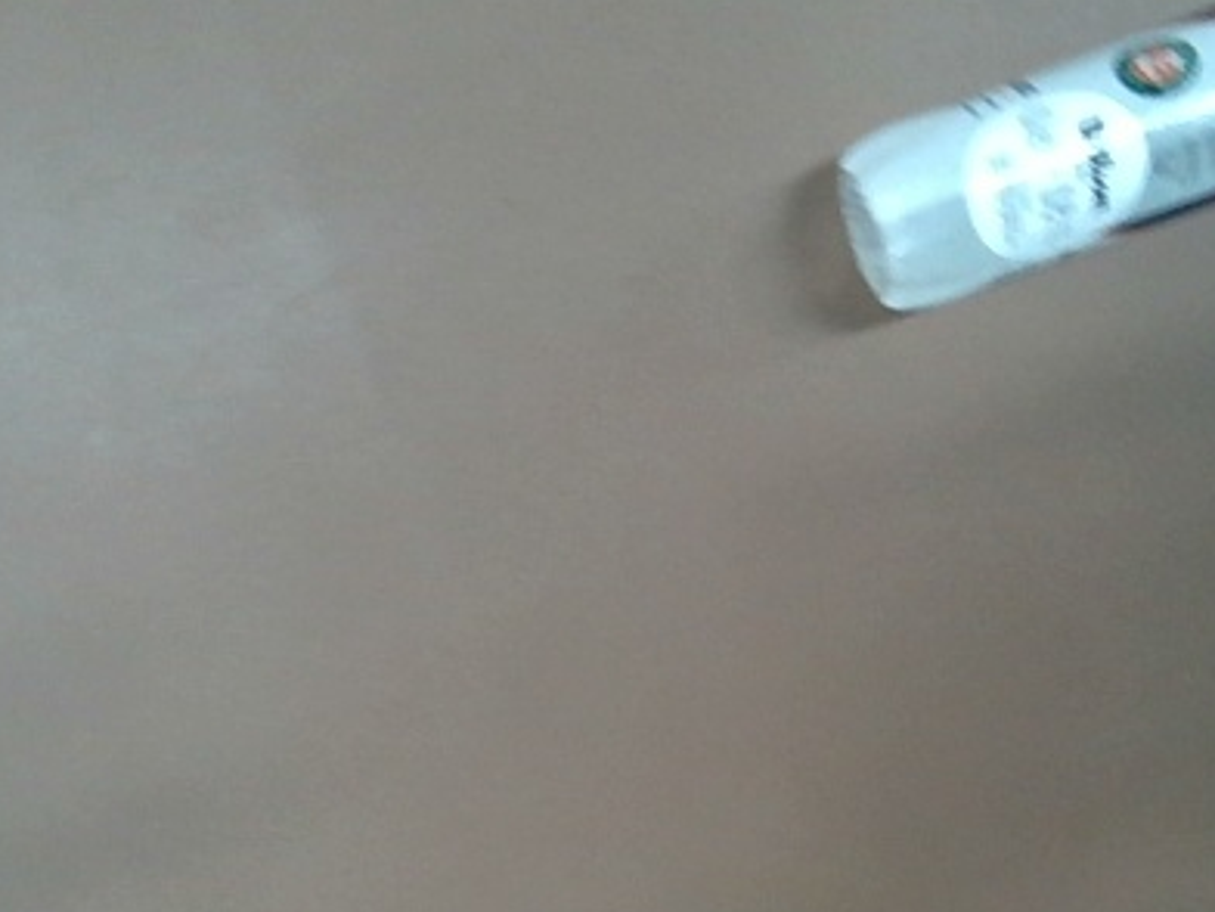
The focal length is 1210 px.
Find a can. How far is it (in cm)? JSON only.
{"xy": [968, 193], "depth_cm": 46.5}
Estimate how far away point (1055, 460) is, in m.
0.565
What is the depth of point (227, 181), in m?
0.542
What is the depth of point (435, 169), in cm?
53.8
